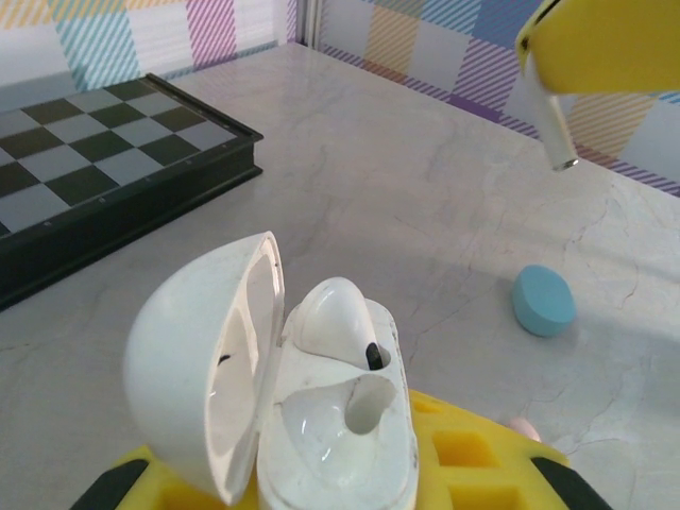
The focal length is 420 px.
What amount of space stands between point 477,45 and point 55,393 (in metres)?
0.67

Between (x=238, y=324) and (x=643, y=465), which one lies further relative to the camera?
(x=643, y=465)

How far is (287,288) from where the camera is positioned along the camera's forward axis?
326 millimetres

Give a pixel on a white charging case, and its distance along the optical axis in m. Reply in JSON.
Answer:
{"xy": [319, 414], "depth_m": 0.059}

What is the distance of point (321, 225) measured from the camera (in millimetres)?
384

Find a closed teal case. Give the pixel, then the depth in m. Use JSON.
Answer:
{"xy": [544, 302], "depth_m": 0.319}

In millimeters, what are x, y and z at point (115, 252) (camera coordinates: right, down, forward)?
(-174, -3, 329)

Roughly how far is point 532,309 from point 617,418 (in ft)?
0.29

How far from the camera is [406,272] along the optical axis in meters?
0.36

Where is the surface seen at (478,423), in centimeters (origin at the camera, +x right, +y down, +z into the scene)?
(2.4, 2.8, 7.0)

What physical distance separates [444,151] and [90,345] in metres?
0.43

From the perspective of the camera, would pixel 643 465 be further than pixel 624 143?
No

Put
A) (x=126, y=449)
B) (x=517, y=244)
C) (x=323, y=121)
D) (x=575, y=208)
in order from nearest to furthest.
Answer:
(x=126, y=449), (x=517, y=244), (x=575, y=208), (x=323, y=121)

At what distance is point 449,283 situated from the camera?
35.3 cm

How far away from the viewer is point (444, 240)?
0.39 metres

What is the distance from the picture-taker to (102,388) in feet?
0.82

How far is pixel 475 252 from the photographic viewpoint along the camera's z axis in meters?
0.39

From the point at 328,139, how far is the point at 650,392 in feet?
1.28

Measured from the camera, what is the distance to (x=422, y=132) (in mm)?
541
